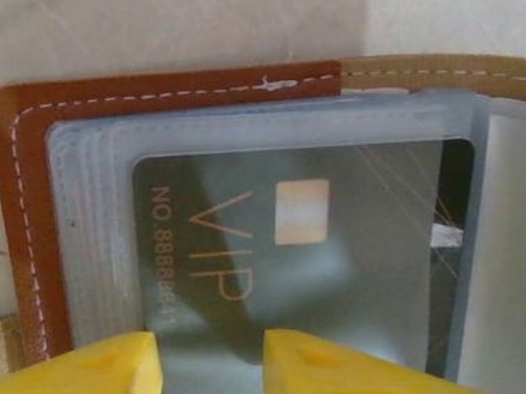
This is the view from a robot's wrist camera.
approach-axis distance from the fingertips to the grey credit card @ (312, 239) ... 0.007 m.
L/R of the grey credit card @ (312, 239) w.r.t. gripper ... Right.
